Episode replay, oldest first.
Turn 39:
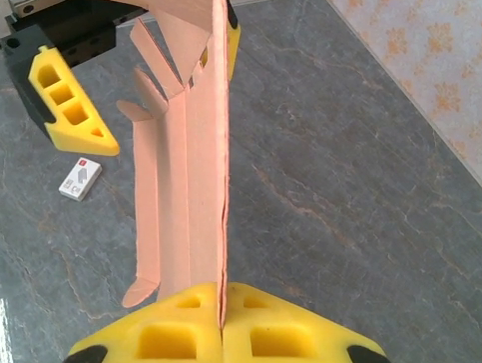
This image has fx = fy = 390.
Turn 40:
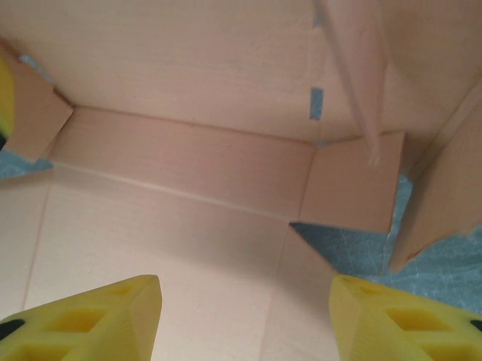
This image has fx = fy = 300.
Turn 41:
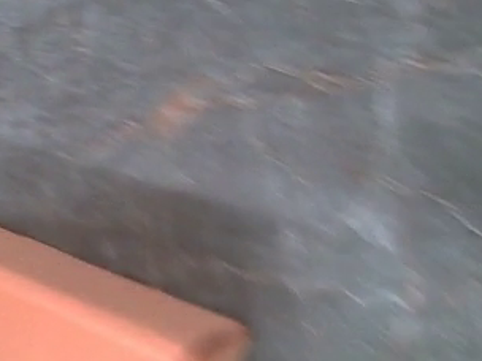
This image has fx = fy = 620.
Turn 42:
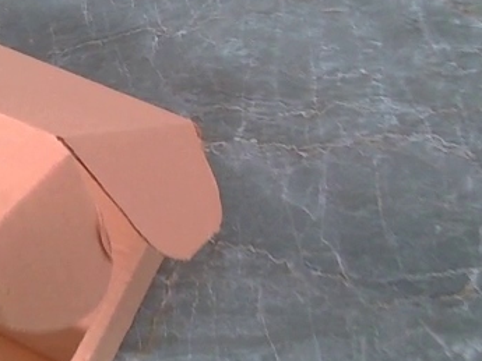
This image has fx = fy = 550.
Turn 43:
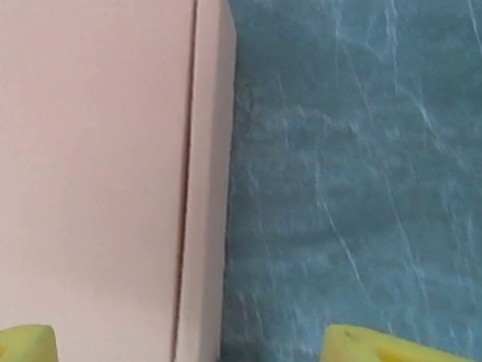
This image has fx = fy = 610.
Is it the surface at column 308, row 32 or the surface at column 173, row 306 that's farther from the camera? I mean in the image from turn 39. The farther one is the surface at column 308, row 32.
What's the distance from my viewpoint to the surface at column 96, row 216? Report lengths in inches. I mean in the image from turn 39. Its depth is about 20.0 inches.
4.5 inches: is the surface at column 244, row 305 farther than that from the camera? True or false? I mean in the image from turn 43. True.
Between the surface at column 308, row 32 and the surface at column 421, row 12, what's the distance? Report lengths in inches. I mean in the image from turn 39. The distance is about 7.9 inches.
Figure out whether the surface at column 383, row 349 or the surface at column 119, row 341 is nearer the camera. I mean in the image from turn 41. The closer one is the surface at column 119, row 341.
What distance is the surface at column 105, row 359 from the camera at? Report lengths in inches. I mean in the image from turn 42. Its depth is about 7.8 inches.
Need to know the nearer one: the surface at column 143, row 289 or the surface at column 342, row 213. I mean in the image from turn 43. The closer one is the surface at column 143, row 289.
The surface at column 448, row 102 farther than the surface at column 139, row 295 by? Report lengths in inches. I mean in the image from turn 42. Around 2.0 inches deeper.
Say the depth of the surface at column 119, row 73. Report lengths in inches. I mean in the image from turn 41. I'd say 7.7 inches.
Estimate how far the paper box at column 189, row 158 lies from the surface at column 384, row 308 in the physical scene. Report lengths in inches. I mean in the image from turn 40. Somewhere around 4.5 inches.
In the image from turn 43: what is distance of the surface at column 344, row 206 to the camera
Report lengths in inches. Looks like 7.4 inches.
